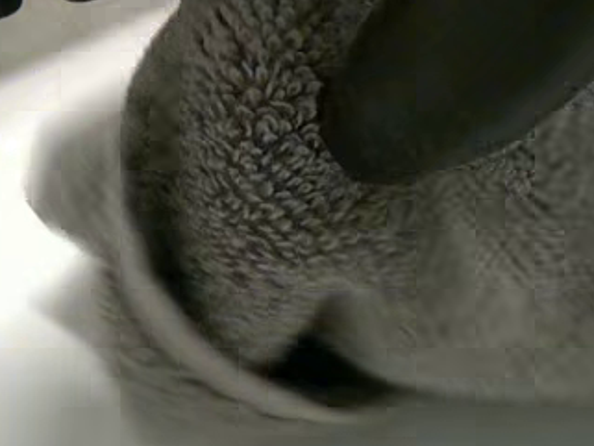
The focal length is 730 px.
What depth does the camera see the surface at (x=0, y=86) at? (Unit: mm) A rough figure will do. 649 mm
How far is the surface at (x=132, y=12) from me, looking through this camera? (Unit: mm) A rough figure will do. 755 mm
Does the surface at (x=67, y=99) or the surface at (x=76, y=26) sit farther from the camera? The surface at (x=76, y=26)
Find the distance between the surface at (x=132, y=12) and the surface at (x=76, y=26). (Unit: mm) A rough figure will do. 67 mm
